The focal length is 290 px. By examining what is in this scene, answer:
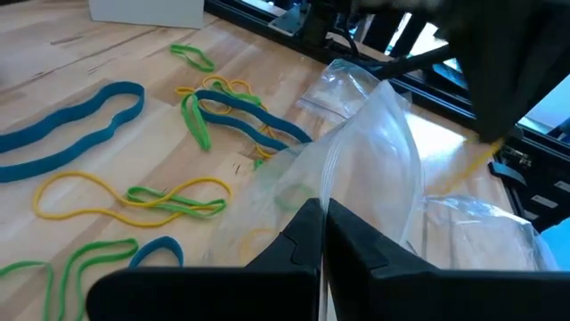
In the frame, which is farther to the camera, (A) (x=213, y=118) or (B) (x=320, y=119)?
(B) (x=320, y=119)

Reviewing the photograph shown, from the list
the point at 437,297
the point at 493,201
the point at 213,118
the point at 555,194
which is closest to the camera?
the point at 437,297

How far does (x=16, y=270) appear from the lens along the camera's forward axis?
18.2 cm

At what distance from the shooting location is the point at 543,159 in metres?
0.49

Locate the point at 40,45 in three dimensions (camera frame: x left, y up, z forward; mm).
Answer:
(293, 139, 338)

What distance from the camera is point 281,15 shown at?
55.8 cm

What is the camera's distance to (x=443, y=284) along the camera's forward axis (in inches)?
1.33

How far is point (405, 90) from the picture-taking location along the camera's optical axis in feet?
1.66

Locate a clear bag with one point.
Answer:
[374, 152]

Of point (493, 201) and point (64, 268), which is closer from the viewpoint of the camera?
point (64, 268)

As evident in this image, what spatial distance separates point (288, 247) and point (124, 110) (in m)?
0.30

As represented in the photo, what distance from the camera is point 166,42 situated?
0.42 m

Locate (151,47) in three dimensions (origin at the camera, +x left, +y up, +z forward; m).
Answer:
(0.191, 0.162, 0.402)

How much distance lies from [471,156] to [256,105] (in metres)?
0.35

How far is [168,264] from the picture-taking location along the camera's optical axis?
21.2 cm

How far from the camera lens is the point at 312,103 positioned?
0.42 m

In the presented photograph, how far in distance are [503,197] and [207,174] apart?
40.2cm

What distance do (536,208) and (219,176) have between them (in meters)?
0.61
